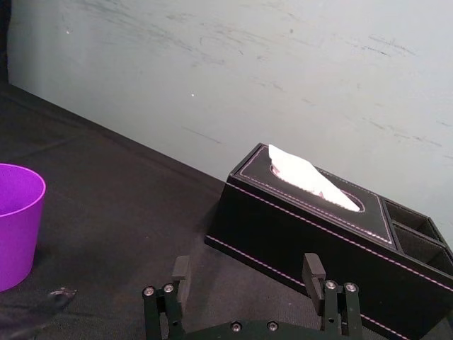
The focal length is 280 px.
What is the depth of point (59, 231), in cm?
27.3
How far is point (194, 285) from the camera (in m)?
0.268
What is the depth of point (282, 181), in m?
0.302
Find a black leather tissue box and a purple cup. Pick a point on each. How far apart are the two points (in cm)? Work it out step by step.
Black leather tissue box: pixel (386, 248), depth ≈ 24.9 cm
Purple cup: pixel (23, 187), depth ≈ 21.8 cm
Offset across the image ≈ 31.0 cm
Depth offset = 24.9 - 21.8 = 3.1 cm
Total distance = √(offset across the image² + depth offset²) = √(31.0² + 3.1²) = 31.2 cm
